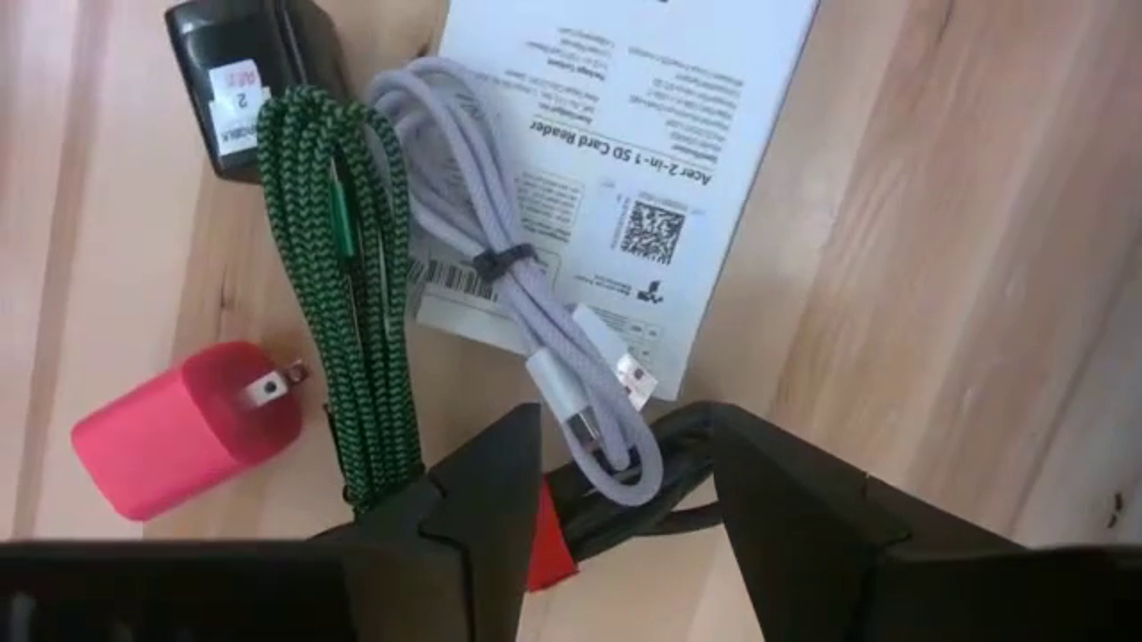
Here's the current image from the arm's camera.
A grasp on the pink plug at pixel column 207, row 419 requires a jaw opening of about 3.2cm.
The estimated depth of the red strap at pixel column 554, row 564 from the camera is 13.9cm.
